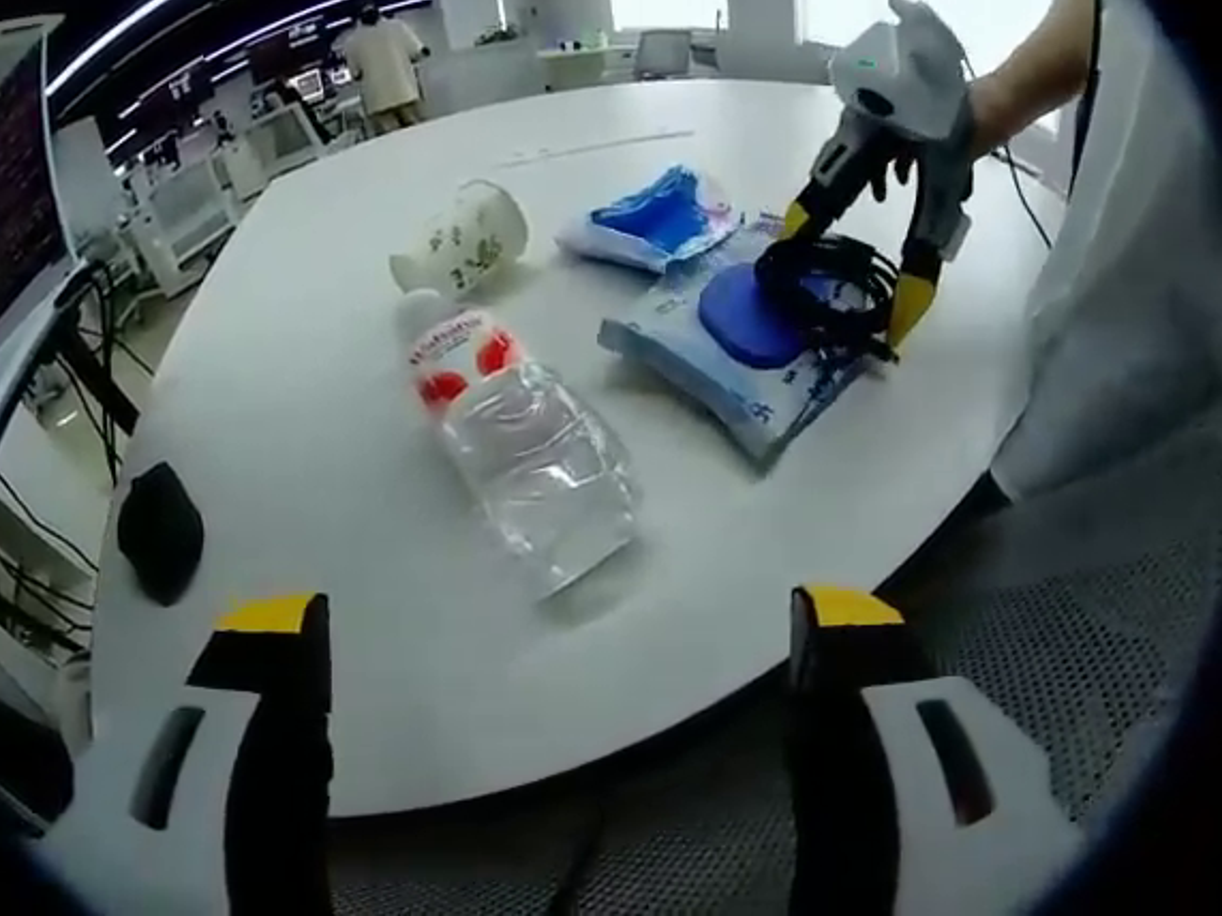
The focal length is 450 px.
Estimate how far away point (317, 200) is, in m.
0.58
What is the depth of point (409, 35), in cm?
193.1
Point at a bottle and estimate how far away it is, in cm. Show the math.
Location: (542, 465)
Opposite edges: (454, 461), (564, 388)
Span in pixels = √((564 − 454)² + (461 − 388)²) = 132 px
Actual span ≈ 5.0 cm
Depth = focal length × actual span ÷ span in pixels = 450 × 5.0 ÷ 132 = 17.0 cm
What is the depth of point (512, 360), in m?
0.18
